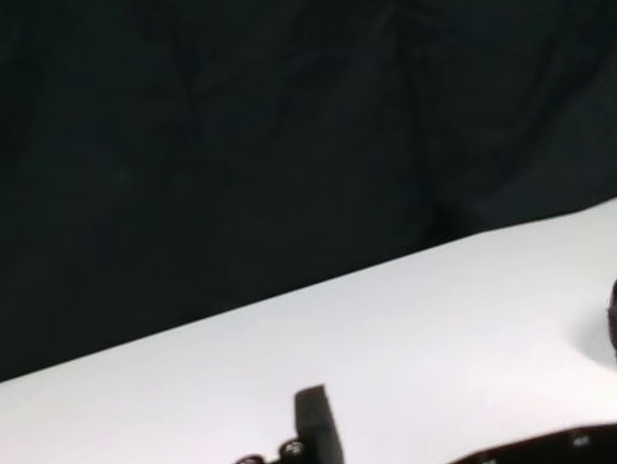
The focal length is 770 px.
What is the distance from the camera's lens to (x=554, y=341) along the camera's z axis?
1.417 ft

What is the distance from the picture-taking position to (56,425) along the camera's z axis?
0.479 metres

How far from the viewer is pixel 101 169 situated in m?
0.529

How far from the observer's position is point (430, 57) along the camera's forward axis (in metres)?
0.584

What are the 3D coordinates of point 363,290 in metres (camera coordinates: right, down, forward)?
(0.040, 0.043, 0.571)

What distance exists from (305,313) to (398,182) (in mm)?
131

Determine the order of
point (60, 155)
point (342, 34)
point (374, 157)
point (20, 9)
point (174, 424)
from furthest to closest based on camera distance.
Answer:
point (374, 157)
point (342, 34)
point (60, 155)
point (20, 9)
point (174, 424)

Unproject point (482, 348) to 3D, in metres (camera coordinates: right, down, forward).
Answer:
(0.099, 0.066, 0.446)

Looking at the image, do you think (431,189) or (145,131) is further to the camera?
(431,189)

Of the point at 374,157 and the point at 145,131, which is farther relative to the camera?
the point at 374,157

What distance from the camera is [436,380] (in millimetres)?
422

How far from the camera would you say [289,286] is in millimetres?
601

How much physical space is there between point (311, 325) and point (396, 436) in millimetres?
163

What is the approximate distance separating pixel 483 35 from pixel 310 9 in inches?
5.23

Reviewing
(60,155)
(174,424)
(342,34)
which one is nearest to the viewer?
(174,424)

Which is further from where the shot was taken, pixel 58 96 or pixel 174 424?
pixel 58 96

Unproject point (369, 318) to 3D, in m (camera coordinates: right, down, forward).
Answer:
(0.041, 0.058, 0.520)

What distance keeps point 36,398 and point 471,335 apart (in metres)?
0.293

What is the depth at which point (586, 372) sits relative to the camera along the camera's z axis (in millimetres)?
395

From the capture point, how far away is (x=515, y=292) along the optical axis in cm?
50.5

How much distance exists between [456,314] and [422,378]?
0.256 feet

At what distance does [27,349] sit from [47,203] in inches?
4.37

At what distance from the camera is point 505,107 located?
596 mm
